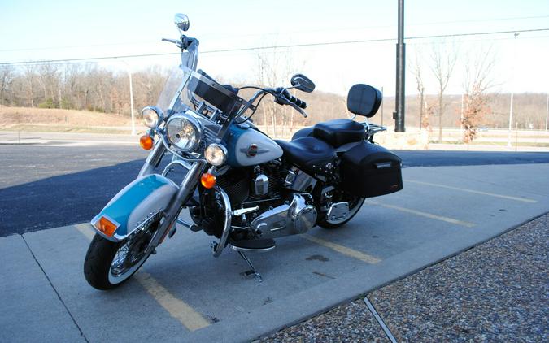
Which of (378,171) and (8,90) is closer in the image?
(378,171)

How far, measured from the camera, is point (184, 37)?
3.48m

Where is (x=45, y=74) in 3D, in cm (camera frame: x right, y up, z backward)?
(-3766, 1602, -7144)

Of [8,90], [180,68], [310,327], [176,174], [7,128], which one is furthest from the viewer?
[8,90]

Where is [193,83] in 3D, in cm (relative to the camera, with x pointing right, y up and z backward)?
(-62, 67, -330)

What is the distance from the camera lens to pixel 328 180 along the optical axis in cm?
442

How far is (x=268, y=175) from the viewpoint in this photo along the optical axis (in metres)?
3.87

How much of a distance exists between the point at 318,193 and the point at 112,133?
33.5m

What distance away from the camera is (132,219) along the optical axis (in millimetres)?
2969

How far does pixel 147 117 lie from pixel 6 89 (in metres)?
82.2

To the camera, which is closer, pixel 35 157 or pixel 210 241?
pixel 210 241

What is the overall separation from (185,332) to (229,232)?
37.9 inches

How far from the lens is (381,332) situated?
2723mm

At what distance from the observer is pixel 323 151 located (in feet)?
14.1

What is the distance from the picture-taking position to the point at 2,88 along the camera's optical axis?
70.9 meters

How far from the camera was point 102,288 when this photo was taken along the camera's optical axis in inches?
126

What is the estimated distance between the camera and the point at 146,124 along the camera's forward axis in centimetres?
323

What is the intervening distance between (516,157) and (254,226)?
11.7m

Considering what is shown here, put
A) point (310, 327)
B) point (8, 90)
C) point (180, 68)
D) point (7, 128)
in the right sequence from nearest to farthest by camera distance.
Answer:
1. point (310, 327)
2. point (180, 68)
3. point (7, 128)
4. point (8, 90)

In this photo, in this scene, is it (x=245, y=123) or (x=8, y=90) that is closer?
(x=245, y=123)

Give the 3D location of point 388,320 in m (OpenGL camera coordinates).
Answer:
(0.75, -0.99, -2.86)

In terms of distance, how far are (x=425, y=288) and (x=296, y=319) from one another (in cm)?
112

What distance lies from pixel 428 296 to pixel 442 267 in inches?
24.7
